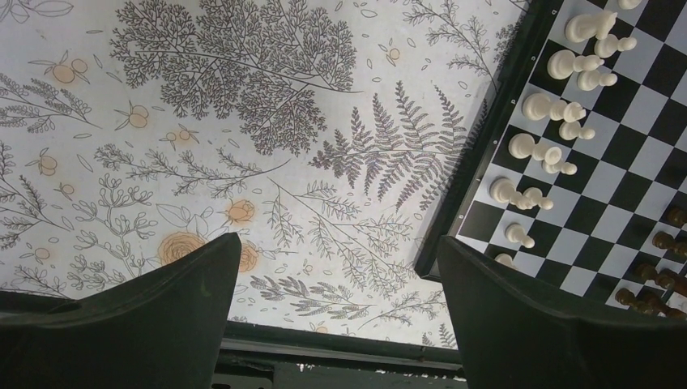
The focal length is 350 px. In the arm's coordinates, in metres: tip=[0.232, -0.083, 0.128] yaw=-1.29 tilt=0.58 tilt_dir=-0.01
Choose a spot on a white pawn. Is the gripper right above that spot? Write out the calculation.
White pawn: at (516, 235)
Spot straight below the gripper: (311, 173)
Gap right in the picture ≈ 0.164 m
Gap up in the picture ≈ -0.052 m
Picture right, in the arm's axes = (cos(yaw), sin(yaw)) = (cos(-1.29), sin(-1.29)) = (0.277, -0.961)
Picture up, in the arm's axes = (-sin(yaw), cos(yaw)) = (0.961, 0.277)
Move = gap right · picture right + gap up · picture up = 0.164 · (0.277, -0.961) + (-0.052) · (0.961, 0.277) = (-0.005, -0.172) m
Target = tip + move = (0.232, -0.083) + (-0.005, -0.172) = (0.227, -0.255) m
Length of the move = √((-0.005)² + (-0.172)²) = 0.172 m
Lined up (within 0.02 m)? 0.172 ≥ 0.02, so no
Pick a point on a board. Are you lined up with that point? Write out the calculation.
Board: at (592, 234)
Spot straight below the gripper: (311, 173)
Gap right in the picture ≈ 0.250 m
Gap up in the picture ≈ -0.062 m
Picture right, in the arm's axes = (cos(yaw), sin(yaw)) = (cos(-1.29), sin(-1.29)) = (0.277, -0.961)
Picture up, in the arm's axes = (-sin(yaw), cos(yaw)) = (0.961, 0.277)
Move = gap right · picture right + gap up · picture up = 0.250 · (0.277, -0.961) + (-0.062) · (0.961, 0.277) = (0.010, -0.257) m
Target = tip + move = (0.232, -0.083) + (0.010, -0.257) = (0.242, -0.340) m
Length of the move = √(0.010² + (-0.257)²) = 0.257 m
Lined up (within 0.02 m)? 0.257 ≥ 0.02, so no
